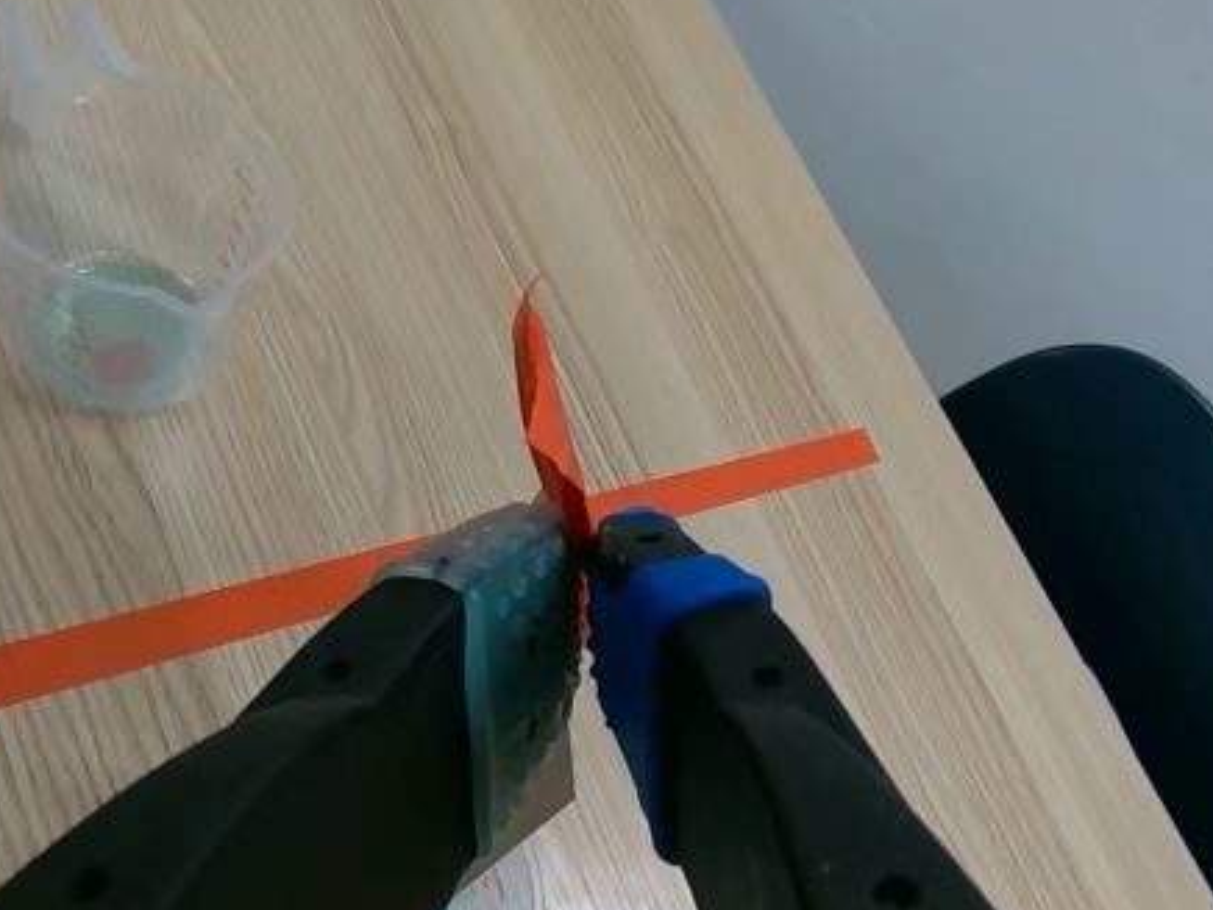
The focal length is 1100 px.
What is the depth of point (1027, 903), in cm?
47.8
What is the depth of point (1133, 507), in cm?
57.6
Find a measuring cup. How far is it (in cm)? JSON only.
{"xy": [132, 201], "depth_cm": 41.9}
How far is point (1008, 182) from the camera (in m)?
1.045
